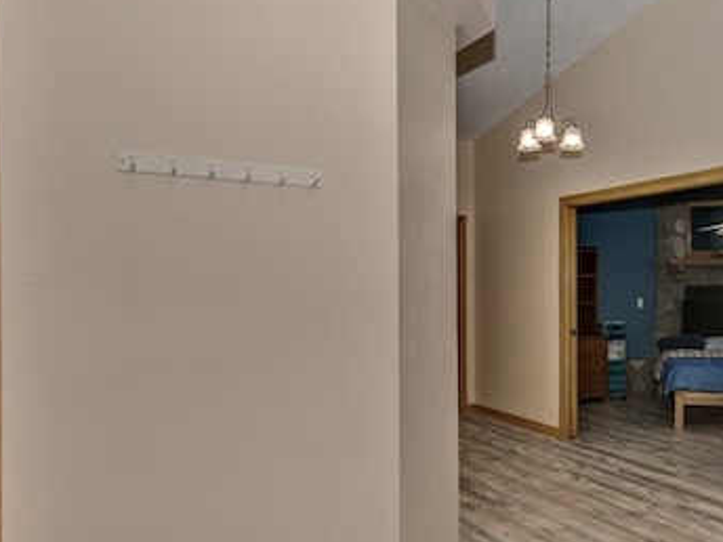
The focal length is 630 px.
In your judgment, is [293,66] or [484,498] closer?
[293,66]

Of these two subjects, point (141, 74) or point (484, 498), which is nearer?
point (141, 74)

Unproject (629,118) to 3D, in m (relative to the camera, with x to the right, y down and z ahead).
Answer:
(1.95, -1.11, 4.41)

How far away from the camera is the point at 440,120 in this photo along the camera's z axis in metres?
2.39

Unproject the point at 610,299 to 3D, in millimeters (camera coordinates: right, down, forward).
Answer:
(3342, 377, 8058)

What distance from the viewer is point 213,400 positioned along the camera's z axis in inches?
68.2

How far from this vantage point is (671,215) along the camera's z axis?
8.03 m

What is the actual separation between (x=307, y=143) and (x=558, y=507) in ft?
9.28

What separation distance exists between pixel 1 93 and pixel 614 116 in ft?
13.3

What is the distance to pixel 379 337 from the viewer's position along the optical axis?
1909 millimetres

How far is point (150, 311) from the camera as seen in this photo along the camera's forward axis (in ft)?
5.54

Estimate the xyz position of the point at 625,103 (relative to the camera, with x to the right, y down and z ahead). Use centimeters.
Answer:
(194, -123, 445)

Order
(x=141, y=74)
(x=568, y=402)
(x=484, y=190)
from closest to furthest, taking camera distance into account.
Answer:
(x=141, y=74)
(x=568, y=402)
(x=484, y=190)

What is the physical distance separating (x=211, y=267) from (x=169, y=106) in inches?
16.4

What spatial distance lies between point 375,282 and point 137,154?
0.69m

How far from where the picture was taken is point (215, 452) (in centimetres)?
173

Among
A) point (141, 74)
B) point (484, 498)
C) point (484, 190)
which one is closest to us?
point (141, 74)

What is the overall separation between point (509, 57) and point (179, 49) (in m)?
3.65

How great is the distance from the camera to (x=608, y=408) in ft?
20.8

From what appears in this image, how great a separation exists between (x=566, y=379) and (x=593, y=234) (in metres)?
3.56

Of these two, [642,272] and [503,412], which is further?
[642,272]

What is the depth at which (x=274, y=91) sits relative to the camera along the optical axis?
182 centimetres

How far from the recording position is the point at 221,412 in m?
1.74
